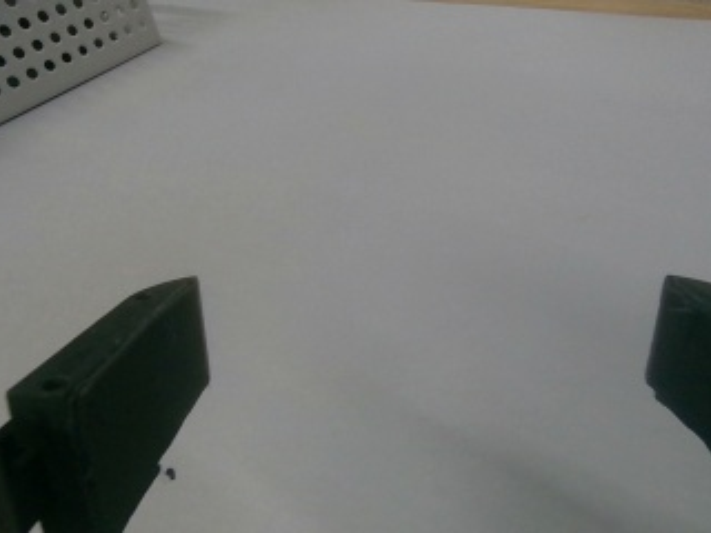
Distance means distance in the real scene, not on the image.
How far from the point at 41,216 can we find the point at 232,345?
0.543 feet

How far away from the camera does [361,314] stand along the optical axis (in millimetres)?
179

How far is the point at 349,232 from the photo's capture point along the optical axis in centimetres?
21.3

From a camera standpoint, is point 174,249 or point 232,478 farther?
point 174,249

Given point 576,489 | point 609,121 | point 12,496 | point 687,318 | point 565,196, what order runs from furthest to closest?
point 609,121 > point 565,196 > point 576,489 > point 687,318 > point 12,496

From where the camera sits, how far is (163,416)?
3.10 inches

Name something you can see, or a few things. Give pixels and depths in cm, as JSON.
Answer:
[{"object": "basket", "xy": [3, 56], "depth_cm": 35.9}]

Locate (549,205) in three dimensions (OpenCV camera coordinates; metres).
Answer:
(0.083, -0.026, 0.203)

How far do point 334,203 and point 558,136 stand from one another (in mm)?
118

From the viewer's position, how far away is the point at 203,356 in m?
0.09

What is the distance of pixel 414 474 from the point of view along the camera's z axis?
13.4cm

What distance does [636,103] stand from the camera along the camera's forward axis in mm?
247

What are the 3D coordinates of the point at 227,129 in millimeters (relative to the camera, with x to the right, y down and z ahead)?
(-80, -86, 305)

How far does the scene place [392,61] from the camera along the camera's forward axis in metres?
0.34

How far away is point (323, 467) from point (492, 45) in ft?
0.99

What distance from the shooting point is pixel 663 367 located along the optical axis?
0.09 m

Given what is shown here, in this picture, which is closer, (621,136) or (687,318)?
(687,318)

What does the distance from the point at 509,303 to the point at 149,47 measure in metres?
0.42
